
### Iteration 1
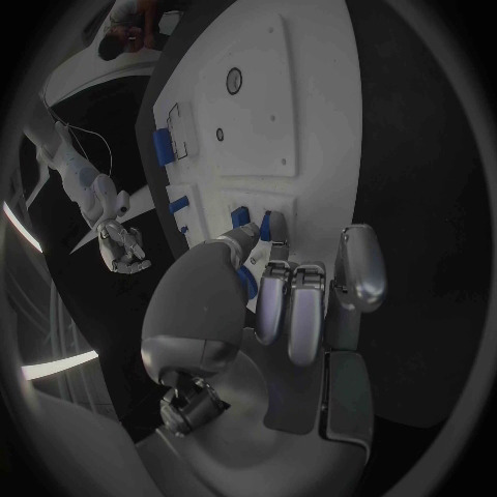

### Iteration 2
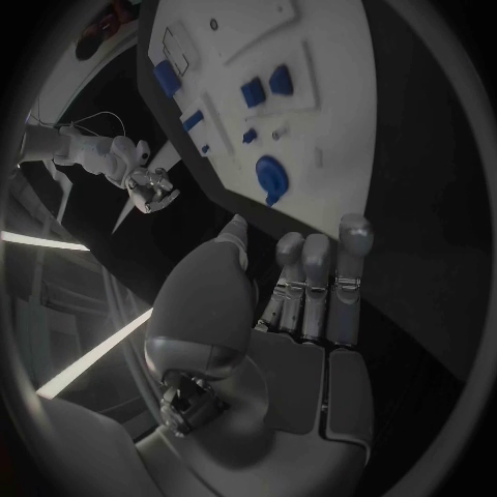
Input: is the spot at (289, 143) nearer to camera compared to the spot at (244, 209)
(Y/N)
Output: Y
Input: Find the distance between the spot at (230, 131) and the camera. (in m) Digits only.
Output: 0.212
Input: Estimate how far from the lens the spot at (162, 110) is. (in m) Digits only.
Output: 0.353
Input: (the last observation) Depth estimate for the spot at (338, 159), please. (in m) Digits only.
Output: 0.120
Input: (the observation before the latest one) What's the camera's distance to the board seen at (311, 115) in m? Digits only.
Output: 0.084
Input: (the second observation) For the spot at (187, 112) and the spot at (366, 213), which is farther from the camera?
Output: spot at (187, 112)
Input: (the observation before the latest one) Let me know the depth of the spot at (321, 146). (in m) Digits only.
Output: 0.090
